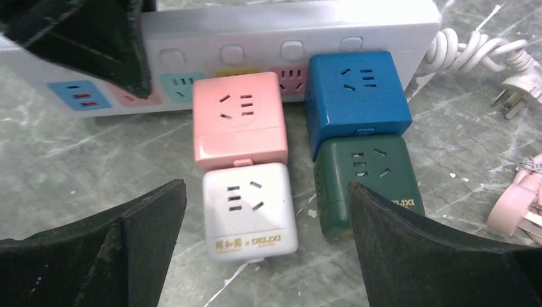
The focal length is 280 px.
> Printing this photo line by line beginning at the top, would the socket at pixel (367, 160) start printing earlier than the plug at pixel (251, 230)?
Yes
> If objects are stored in an array ordered by image column, with index 0 at the left, which gets index 0: the power strip or the socket?
The power strip
> In an unmirrored copy of the camera image, which side of the power strip would the socket appear on: left or right?
Right
> If the image were rotated by four quarter turns, would the blue cube at pixel (356, 105) sit on the right or left?
Right
> Which way does the blue cube at pixel (356, 105) travel if it's shoved inward, toward the photo's middle, left or right?
Left
> If a horizontal line swept down the image from its top edge, which would it touch first, the blue cube at pixel (356, 105) or the socket?
The blue cube
